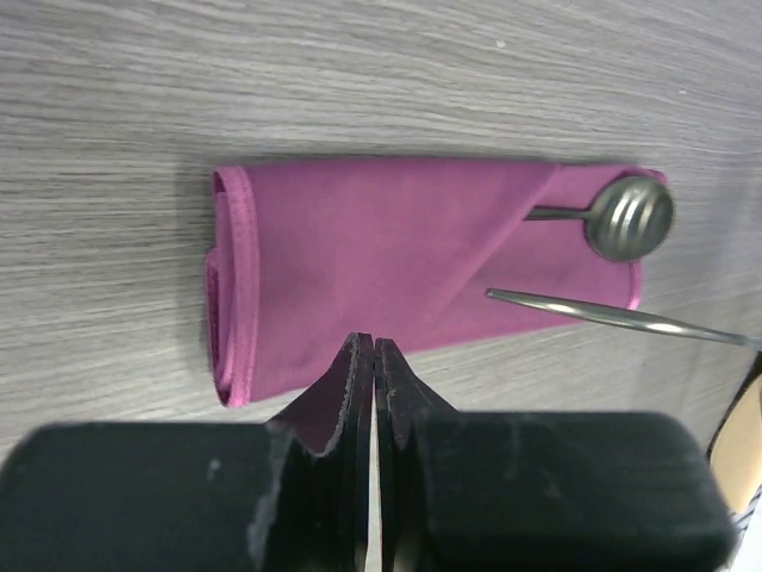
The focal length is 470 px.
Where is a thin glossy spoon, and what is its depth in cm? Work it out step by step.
Position in the image: (628, 219)
Endpoints: (595, 197), (616, 260)
Apparent span = √((616 − 595)² + (260 − 197)²) = 66 px
Actual span ≈ 3.9 cm
Distance = focal length × actual span ÷ apparent span = 470 × 3.9 ÷ 66 = 27.8 cm
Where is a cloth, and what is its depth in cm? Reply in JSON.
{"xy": [337, 247], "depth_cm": 17.3}
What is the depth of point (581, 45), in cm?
23.1
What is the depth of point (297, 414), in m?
0.085
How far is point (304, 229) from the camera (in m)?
0.163
